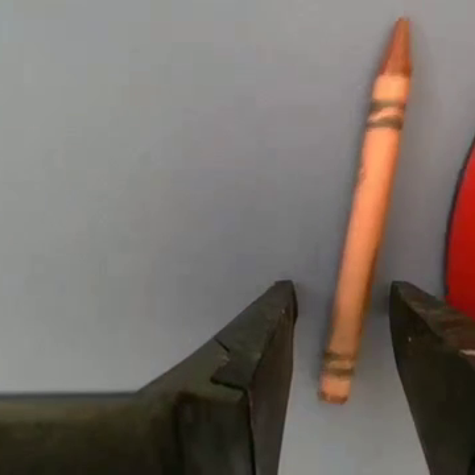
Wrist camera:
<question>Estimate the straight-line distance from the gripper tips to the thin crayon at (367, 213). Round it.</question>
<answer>About 3cm from the thin crayon at (367, 213).</answer>
